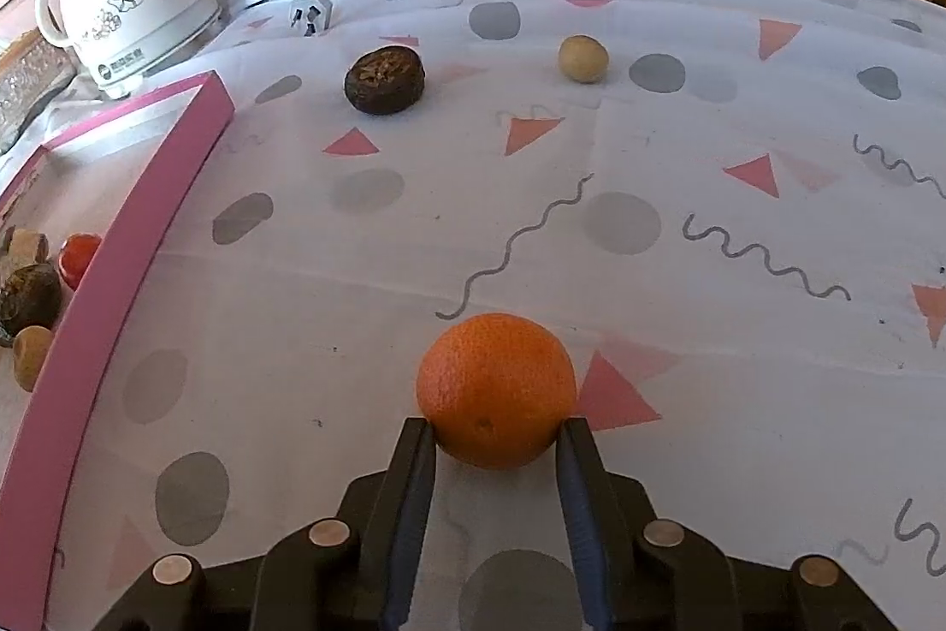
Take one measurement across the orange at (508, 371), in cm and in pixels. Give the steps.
Actual span ≈ 3.7 cm
Endpoints: (447, 453), (542, 327)
Span in pixels = √((542 - 447)² + (453 - 327)²) = 158 px
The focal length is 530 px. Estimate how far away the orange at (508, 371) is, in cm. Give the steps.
Depth = focal length × actual span / span in pixels = 530 × 3.7 / 158 = 12.4 cm
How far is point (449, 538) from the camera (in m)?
0.12
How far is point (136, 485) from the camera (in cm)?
13.6
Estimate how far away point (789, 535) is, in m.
0.11
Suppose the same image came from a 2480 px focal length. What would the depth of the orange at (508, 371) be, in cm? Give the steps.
Depth = focal length × actual span / span in pixels = 2480 × 3.7 / 158 = 58.1 cm
